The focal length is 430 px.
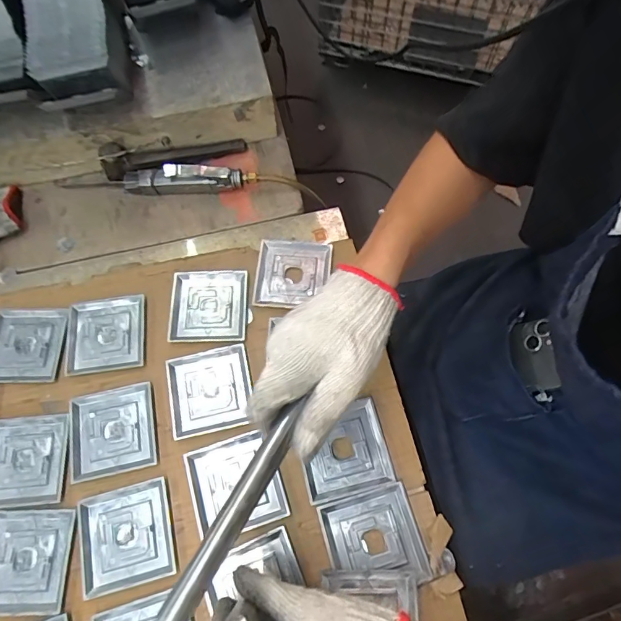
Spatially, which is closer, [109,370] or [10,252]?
[109,370]

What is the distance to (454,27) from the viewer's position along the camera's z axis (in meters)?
1.217

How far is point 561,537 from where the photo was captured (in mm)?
431

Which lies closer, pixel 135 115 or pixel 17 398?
pixel 17 398

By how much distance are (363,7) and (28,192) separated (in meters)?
1.136

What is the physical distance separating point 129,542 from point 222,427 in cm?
13.9

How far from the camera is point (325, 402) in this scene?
0.303m

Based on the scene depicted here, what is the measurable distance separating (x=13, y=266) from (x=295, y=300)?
0.370m

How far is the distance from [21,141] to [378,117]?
1160mm

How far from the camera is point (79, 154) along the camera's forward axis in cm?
57.8

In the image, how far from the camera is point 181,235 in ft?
1.832

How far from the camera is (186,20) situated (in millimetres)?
566

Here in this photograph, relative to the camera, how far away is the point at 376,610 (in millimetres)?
324

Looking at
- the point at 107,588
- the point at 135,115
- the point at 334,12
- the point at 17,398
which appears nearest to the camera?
the point at 107,588

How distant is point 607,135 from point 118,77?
0.516m

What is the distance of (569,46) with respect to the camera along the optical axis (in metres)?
0.272

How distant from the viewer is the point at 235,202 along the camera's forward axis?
57.4 cm

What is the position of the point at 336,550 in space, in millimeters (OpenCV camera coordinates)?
(25, 233, 418)

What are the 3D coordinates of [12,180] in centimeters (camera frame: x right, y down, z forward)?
(-40.8, -17.7, 58.7)

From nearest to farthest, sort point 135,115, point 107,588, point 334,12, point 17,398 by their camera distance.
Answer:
point 107,588
point 17,398
point 135,115
point 334,12

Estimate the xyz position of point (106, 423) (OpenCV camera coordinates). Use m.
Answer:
(-0.223, 0.123, 0.469)

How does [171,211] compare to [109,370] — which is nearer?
[109,370]

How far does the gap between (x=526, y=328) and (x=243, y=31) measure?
1.743 feet
